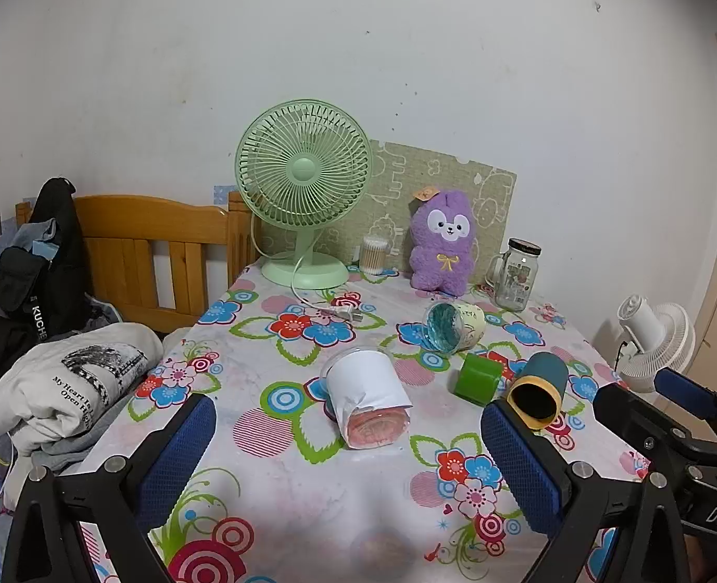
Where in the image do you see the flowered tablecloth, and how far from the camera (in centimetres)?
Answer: (291,494), 21.1 cm
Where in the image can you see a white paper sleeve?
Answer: (369,397)
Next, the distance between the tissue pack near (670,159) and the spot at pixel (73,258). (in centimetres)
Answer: I can't answer that: there isn't a tissue pack in the photo.
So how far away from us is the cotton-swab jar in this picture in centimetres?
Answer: Close to 68.7 cm.
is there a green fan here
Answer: yes
